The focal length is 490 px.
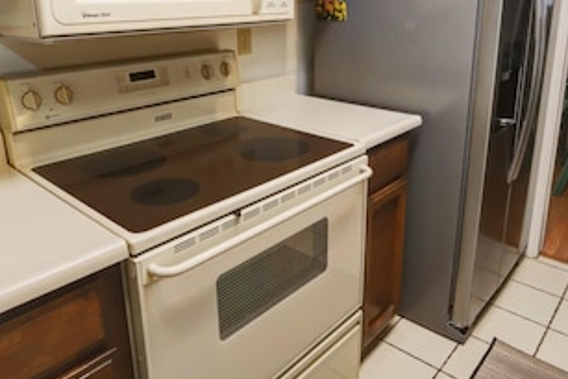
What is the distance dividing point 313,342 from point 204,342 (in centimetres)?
44

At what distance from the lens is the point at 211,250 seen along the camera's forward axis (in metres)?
1.01

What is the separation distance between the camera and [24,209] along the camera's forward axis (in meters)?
1.05

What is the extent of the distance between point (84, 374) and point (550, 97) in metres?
2.08

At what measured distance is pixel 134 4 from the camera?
103 centimetres

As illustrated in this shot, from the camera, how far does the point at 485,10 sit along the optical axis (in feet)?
4.72

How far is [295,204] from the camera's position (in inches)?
47.4

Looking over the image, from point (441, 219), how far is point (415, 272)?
28 cm

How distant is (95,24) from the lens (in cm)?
99

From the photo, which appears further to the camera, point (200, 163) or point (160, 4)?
point (200, 163)

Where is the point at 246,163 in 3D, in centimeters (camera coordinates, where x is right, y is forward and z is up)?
(-9, 127, 8)

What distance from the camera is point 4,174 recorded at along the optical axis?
1.23m

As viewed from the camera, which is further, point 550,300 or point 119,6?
point 550,300

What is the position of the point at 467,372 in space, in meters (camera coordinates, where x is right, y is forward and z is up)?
(0.67, 1.82, -0.64)

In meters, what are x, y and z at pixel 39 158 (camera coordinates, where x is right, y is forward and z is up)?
(-0.61, 1.28, 0.09)

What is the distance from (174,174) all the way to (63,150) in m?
0.33

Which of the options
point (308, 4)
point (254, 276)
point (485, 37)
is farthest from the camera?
point (308, 4)

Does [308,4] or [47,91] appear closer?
[47,91]

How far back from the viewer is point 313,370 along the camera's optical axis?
4.91 feet

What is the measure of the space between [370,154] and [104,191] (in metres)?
0.78

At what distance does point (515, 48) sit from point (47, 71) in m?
1.47

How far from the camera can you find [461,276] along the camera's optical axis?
1.86m

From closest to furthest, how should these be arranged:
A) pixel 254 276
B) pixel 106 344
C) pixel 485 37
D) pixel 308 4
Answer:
pixel 106 344
pixel 254 276
pixel 485 37
pixel 308 4
